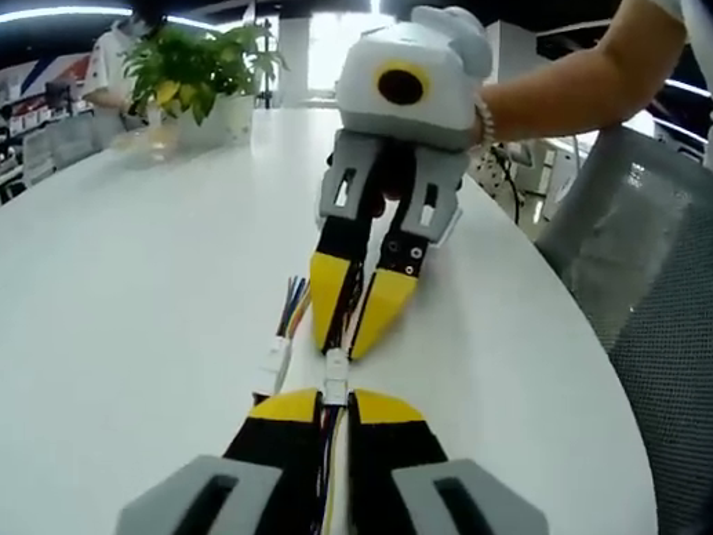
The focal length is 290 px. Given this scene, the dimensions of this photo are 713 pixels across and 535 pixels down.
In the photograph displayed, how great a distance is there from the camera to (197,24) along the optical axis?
11.793 ft

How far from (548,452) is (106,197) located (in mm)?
573

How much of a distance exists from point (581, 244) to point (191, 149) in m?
0.71

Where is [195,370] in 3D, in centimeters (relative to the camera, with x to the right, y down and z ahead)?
(-8.3, 5.5, 12.8)

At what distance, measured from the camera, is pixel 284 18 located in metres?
3.86

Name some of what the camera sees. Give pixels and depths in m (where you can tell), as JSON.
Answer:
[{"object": "leafy green plant", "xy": [199, 68], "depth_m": 0.431}, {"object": "broad white table", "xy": [109, 327], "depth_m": 0.137}, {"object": "grey mesh chair", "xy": [688, 327]}]

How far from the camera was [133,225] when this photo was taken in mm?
252

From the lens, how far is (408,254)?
0.14 metres

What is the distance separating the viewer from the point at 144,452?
8.4 centimetres

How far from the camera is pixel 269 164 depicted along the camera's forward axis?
0.44 m

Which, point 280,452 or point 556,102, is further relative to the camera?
point 556,102

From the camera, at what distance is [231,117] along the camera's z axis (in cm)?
53.4

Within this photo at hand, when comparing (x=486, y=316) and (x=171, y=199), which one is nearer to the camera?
(x=486, y=316)

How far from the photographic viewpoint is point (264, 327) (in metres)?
0.16

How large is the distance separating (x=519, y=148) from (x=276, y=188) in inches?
118.80

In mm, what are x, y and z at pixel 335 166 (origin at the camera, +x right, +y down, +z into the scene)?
(-12, -60, 166)

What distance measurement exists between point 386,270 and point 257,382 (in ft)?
0.28

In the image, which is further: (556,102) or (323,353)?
(556,102)
